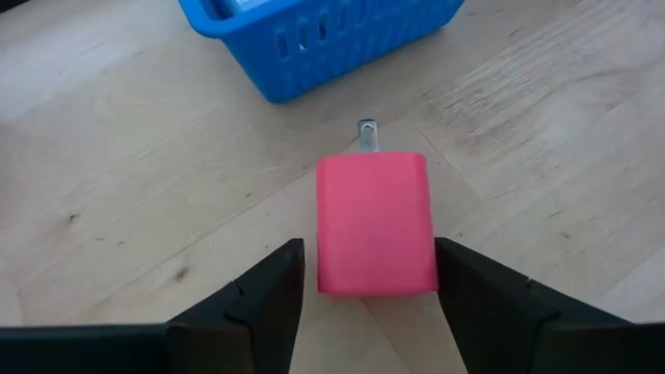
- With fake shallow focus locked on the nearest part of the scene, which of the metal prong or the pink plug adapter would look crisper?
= the pink plug adapter
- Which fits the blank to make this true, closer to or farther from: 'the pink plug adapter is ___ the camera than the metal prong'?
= closer to
